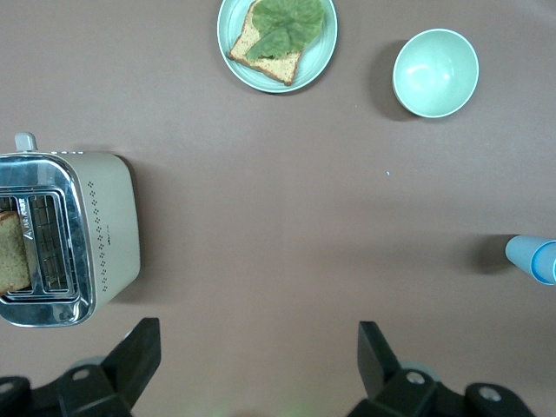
Identify the one closer to the camera: the point at (256, 69) or the point at (135, 308).
That would be the point at (256, 69).

Identify the one closer to the camera: the point at (327, 401) or the point at (410, 130).
That would be the point at (410, 130).

Identify the one closer to the camera: the point at (530, 254) or the point at (426, 344).
That would be the point at (530, 254).

what is distance of the point at (364, 151) to the camera
I need it in metres.
Close to 0.607 metres.

What distance separates the point at (530, 254) from the point at (426, 344)? I need it in metres.
It's about 0.257 metres.

